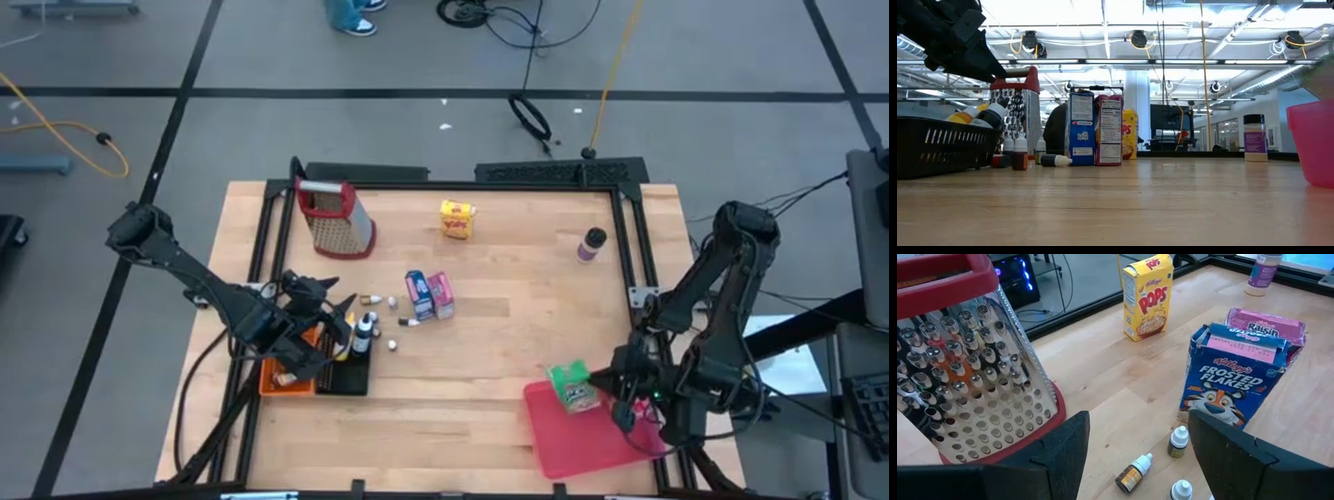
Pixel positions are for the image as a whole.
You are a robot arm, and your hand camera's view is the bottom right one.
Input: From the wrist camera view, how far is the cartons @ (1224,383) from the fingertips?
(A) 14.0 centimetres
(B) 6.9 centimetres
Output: (A) 14.0 centimetres
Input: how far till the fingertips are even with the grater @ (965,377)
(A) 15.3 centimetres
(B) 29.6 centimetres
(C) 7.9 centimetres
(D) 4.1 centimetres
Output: (C) 7.9 centimetres
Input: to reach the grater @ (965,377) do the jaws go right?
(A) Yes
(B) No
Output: (B) No
